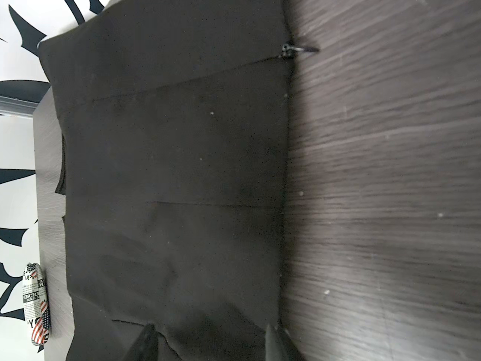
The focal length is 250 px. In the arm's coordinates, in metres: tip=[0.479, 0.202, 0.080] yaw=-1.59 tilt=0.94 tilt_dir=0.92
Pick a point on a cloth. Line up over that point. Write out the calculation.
Cloth: at (170, 76)
Spot straight below the gripper: (291, 296)
Offset right in the image: about -0.072 m
Offset up in the image: about 0.129 m
Image right, in the arm's axes = (cos(yaw), sin(yaw)) = (cos(-1.59), sin(-1.59)) = (-0.019, -1.000)
Image up, in the arm's axes = (-sin(yaw), cos(yaw)) = (1.000, -0.019)
Move = offset right * image right + offset up * image up = -0.072 * (-0.019, -1.000) + 0.129 * (1.000, -0.019) = (0.130, 0.070) m
Target = tip + move = (0.479, 0.202) + (0.130, 0.070) = (0.609, 0.272) m
Length of the move = sqrt(0.130^2 + 0.070^2) = 0.148 m
Lined up to begin with (within 0.02 m)? 0.148 >= 0.02, so no
